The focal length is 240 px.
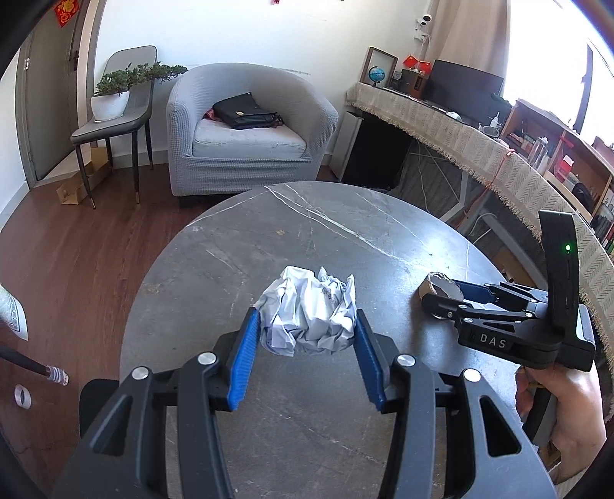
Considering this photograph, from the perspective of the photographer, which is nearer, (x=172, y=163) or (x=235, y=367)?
(x=235, y=367)

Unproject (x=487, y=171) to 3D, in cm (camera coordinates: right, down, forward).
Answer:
(67.2, -30.5, 63.7)

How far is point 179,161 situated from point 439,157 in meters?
1.48

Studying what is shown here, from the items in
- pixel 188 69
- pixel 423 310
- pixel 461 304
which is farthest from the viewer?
pixel 188 69

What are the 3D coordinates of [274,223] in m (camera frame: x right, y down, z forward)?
(-0.032, -0.033, 0.246)

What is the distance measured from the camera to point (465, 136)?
2.281 ft

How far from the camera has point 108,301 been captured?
0.59m

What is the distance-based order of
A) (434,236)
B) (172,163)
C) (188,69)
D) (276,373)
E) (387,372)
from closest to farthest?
(387,372)
(276,373)
(434,236)
(172,163)
(188,69)

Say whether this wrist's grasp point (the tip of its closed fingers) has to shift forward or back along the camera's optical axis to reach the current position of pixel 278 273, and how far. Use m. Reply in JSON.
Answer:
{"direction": "forward", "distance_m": 0.068}

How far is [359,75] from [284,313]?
1728mm

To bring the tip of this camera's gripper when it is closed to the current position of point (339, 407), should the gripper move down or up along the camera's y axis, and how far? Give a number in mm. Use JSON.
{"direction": "down", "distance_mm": 65}

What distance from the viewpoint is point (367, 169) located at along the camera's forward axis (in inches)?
59.44

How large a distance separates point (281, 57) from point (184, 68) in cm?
58.0

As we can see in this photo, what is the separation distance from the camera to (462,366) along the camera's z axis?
164 millimetres

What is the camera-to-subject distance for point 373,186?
161.8 cm

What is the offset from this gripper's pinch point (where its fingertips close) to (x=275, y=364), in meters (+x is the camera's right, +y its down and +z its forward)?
(-0.019, 0.038, 0.012)

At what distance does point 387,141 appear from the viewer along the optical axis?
1.37 metres

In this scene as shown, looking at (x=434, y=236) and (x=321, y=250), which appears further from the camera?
(x=434, y=236)

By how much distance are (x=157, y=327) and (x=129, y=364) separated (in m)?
0.04

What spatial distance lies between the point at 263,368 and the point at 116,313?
0.75 metres

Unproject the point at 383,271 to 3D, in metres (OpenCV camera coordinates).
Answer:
(0.080, 0.018, 0.232)

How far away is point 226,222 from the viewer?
0.23m

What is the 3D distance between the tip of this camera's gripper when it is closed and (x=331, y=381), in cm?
5.5

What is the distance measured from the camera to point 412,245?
0.28 meters

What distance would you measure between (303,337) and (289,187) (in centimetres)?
23.5

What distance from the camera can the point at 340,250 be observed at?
0.24 m

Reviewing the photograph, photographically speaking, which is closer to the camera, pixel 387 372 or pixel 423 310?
pixel 387 372
